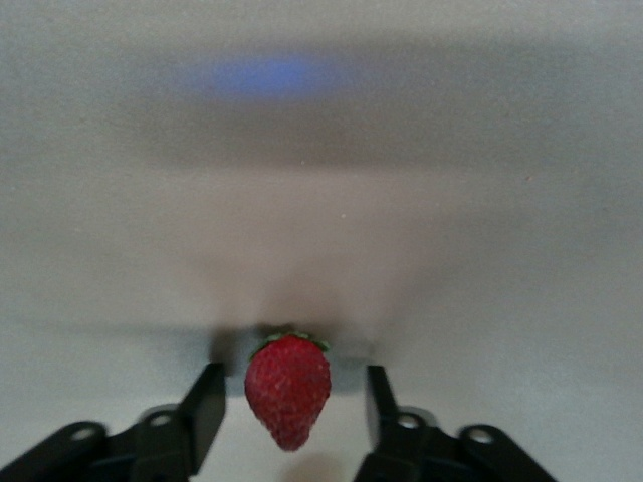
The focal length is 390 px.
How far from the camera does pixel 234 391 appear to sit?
0.158m

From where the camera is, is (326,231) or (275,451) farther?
(275,451)

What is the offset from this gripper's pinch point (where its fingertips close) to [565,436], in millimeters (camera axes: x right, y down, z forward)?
(126, 33, 21)

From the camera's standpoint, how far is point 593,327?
0.150 meters

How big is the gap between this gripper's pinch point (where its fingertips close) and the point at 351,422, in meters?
0.031

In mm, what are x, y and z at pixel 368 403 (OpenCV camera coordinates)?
(17, 61, 148)

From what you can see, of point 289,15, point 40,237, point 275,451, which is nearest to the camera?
point 289,15

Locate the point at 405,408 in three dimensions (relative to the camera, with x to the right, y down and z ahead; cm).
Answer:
(2.7, 5.6, 13.1)

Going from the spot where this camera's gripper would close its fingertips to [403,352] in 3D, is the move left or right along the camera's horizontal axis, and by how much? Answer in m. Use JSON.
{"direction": "right", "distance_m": 0.042}

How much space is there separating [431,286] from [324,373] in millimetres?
48

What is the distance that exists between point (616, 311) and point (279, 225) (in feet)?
0.432

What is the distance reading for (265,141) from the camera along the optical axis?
0.109 meters

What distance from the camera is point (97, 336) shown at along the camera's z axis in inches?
5.52

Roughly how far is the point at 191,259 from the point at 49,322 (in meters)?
0.059

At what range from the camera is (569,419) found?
0.178 meters

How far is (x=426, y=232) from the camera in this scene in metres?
0.126

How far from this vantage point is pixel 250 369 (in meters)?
0.134

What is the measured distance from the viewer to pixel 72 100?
0.332 feet

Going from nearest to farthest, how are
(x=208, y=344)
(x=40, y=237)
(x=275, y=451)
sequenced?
(x=40, y=237)
(x=208, y=344)
(x=275, y=451)

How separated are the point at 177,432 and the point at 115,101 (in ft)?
0.302

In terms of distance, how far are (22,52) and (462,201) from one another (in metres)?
0.125

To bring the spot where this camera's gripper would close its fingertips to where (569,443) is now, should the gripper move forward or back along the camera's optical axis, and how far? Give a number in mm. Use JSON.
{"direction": "forward", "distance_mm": 24}

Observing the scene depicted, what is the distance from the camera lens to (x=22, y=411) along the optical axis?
15.7 cm

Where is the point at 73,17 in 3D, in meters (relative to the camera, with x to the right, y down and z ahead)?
(-0.060, -0.054, 0.092)

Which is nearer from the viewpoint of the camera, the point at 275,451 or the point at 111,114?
the point at 111,114

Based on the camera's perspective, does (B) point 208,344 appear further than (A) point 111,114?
Yes
